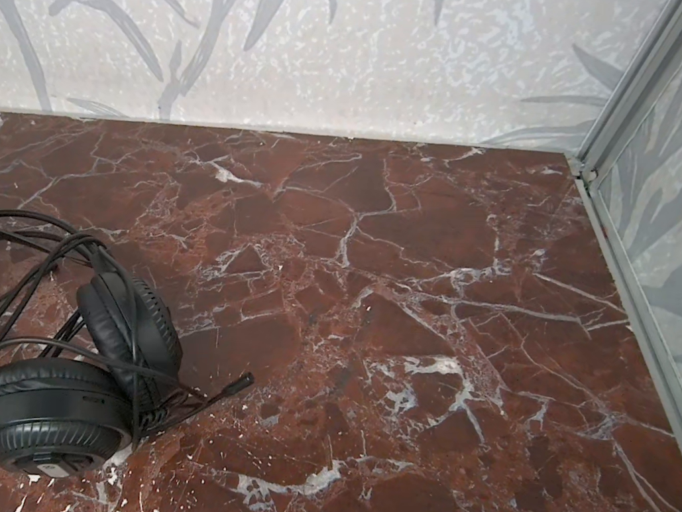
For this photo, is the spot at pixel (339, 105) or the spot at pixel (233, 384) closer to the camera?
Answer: the spot at pixel (233, 384)
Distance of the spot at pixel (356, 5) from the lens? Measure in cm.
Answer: 59.1 cm
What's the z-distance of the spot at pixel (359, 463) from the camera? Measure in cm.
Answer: 37.1 cm
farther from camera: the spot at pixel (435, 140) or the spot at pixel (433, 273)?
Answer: the spot at pixel (435, 140)
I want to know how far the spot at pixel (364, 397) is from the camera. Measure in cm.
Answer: 41.0 cm
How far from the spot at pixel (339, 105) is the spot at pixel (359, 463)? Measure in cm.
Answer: 47.3 cm
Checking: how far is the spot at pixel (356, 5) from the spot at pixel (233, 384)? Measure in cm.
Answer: 45.7 cm
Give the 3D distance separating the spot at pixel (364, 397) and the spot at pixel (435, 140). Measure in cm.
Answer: 41.8 cm
